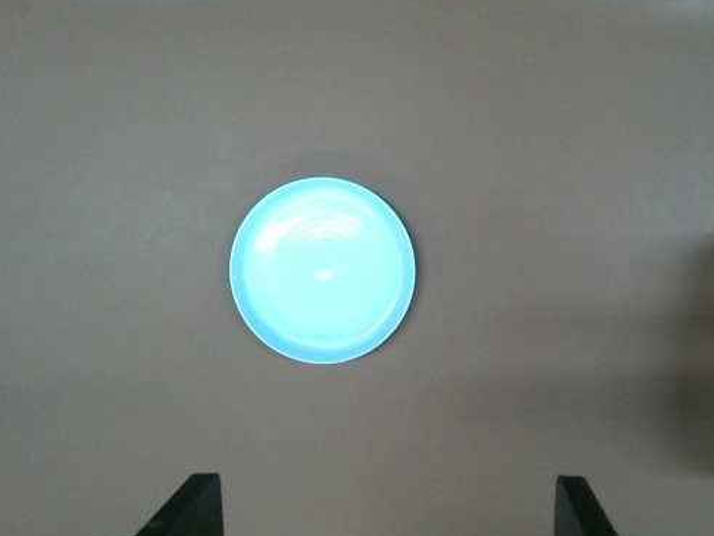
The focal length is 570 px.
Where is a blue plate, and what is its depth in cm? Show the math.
Pixel: (323, 259)
Edge pixels: (229, 270), (415, 270)
Size in the image = 415 - 229 = 186 px
Real size ~ 18.6 cm
Depth = focal length * real size / size in the image = 570 * 18.6 / 186 = 57.0 cm
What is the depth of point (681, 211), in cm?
57.7
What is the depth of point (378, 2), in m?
0.567
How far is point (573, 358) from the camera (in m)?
0.585
